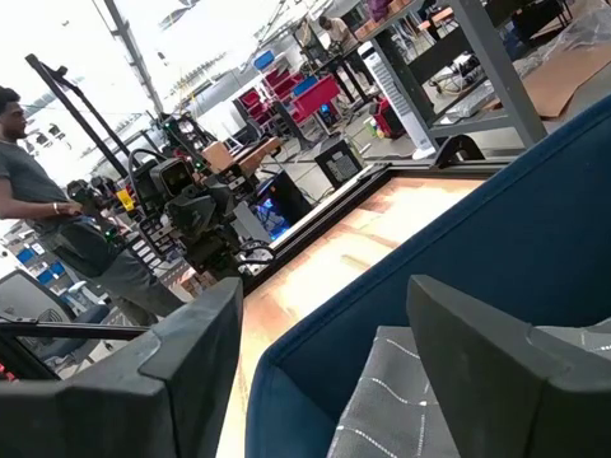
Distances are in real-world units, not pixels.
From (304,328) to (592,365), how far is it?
0.195 metres

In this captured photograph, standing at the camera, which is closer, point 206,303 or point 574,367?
point 574,367

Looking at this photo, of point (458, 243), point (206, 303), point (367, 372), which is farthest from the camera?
point (458, 243)

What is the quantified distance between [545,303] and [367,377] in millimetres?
143

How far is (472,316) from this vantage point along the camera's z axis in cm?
8.1

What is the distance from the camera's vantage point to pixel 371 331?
25.6 cm

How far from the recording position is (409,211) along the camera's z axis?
675 mm

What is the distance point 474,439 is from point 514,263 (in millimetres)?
213

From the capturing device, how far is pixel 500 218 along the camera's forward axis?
0.858 ft

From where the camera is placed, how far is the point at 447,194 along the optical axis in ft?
2.083

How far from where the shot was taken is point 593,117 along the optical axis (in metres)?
0.256

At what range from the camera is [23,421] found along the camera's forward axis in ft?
0.107

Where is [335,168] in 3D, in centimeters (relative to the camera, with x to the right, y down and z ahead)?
(20.0, -41.0, 280.6)

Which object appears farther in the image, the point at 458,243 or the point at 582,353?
the point at 458,243

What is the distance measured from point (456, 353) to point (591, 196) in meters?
0.235

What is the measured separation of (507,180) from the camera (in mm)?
261

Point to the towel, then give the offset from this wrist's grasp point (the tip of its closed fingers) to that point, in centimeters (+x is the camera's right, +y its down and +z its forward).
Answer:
(392, 401), offset (3.6, 6.4, 8.7)

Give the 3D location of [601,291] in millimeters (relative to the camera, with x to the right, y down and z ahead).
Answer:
(188, 40, 268)
